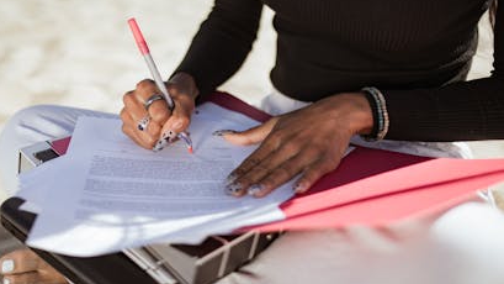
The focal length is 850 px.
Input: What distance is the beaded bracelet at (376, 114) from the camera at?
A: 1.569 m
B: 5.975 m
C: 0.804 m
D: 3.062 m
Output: C
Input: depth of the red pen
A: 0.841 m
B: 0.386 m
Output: A
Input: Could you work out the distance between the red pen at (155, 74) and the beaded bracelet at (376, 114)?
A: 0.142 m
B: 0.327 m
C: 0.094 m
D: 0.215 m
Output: D
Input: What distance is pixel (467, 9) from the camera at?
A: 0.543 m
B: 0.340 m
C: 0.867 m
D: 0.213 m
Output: C
